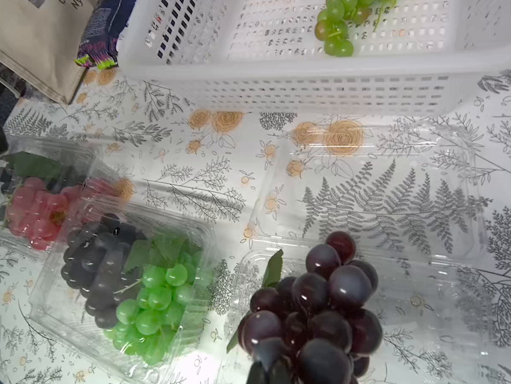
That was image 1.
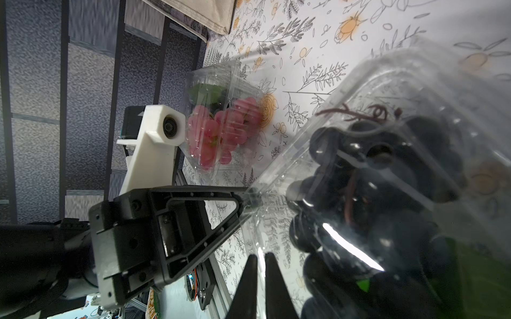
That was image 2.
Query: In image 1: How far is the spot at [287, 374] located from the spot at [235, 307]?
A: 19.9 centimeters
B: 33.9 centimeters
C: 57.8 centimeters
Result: A
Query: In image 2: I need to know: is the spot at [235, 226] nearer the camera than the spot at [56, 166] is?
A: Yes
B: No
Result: A
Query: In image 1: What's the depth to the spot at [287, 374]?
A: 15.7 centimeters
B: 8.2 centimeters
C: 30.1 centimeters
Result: B
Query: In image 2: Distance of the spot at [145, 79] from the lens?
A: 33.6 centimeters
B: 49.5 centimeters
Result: B
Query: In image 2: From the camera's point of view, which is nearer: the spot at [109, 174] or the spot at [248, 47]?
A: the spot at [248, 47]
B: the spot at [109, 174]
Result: A
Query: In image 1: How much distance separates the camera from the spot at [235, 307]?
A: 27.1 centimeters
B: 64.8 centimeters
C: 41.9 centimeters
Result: A
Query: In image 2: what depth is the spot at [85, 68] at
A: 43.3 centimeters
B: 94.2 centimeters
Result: A
